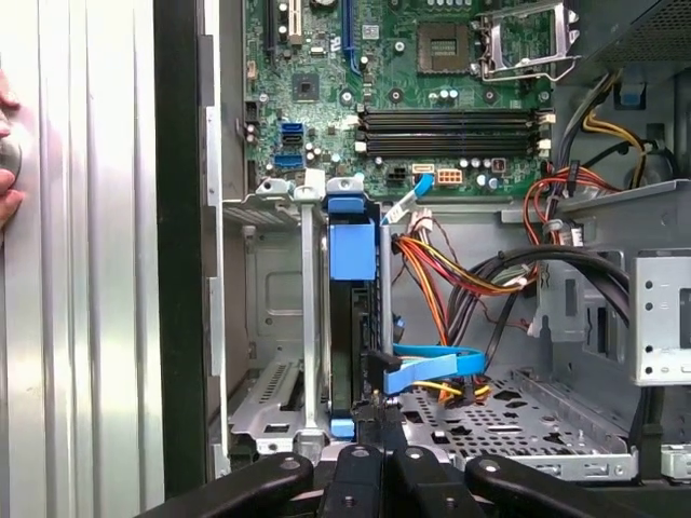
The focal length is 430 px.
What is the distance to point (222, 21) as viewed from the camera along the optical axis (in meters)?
0.288

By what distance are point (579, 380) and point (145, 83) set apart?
42.4 centimetres

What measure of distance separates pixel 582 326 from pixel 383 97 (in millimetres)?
233

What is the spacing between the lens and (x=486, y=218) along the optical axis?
36.1 cm

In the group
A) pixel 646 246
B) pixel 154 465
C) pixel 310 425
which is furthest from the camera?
pixel 154 465

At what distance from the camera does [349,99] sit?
0.345m

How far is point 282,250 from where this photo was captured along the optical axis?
1.193 feet

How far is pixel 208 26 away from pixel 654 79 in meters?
0.356

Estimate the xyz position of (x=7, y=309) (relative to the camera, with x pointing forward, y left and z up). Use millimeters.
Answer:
(363, 291, -39)

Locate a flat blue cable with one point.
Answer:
(432,368)

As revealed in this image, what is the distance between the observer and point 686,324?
0.203 metres

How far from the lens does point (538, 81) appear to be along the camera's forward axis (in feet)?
1.131

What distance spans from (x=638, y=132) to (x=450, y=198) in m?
0.170

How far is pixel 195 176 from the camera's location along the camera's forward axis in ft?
0.616

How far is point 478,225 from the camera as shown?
1.185 feet

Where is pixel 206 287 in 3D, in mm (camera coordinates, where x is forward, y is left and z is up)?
(192, 62, -10)

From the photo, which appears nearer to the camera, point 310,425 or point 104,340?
point 310,425

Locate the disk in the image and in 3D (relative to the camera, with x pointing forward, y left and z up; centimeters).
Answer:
(346, 325), at (21.1, 0.0, -3.0)

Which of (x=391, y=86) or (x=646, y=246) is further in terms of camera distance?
(x=391, y=86)
